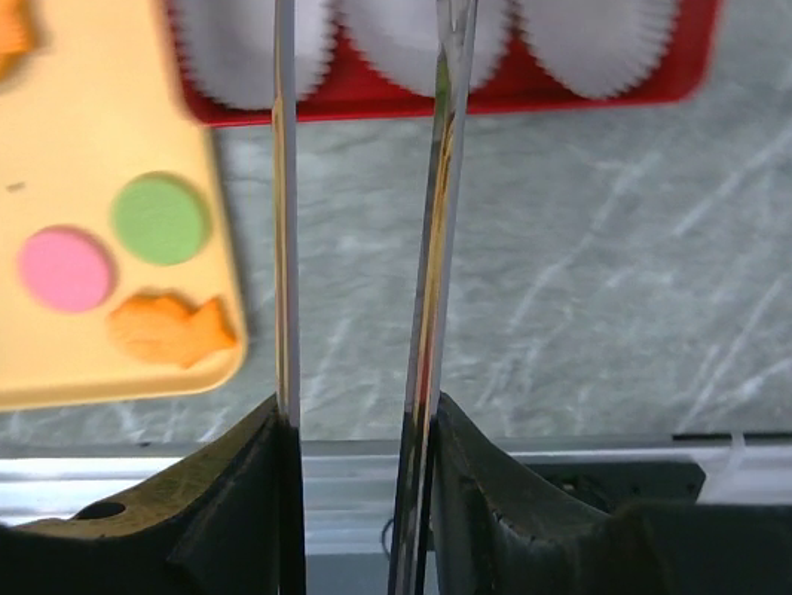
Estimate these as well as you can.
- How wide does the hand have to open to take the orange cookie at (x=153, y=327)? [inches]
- about 1.4 in
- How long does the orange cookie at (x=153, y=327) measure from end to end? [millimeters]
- about 64 mm
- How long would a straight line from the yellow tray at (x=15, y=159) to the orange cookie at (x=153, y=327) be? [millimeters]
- about 99 mm
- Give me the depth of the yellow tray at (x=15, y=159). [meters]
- about 0.270 m
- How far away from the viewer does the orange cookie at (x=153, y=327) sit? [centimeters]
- about 30.1 cm
